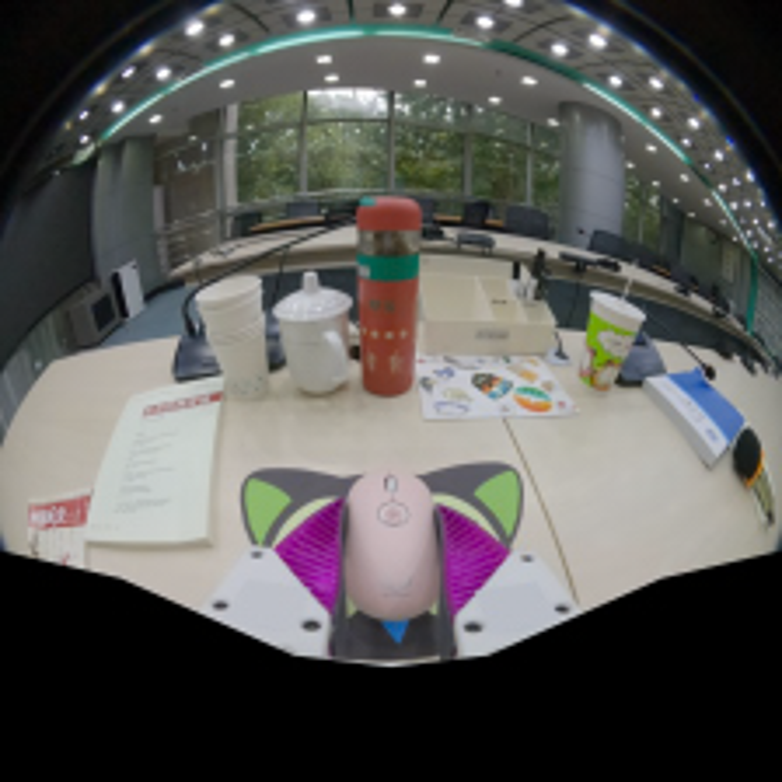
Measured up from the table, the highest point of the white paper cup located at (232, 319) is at 12.6 centimeters.
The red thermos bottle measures 5.7 centimeters across.
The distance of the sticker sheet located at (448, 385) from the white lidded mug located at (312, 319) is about 18.8 centimeters.
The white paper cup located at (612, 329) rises 13.2 centimeters from the table.
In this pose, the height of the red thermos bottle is 21.4 centimeters.
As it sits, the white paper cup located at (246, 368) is 8.0 centimeters tall.
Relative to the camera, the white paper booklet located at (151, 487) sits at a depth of 22.2 centimeters.
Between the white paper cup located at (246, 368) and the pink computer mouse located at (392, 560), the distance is 28.7 centimeters.
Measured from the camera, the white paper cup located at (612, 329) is 31.1 centimeters away.
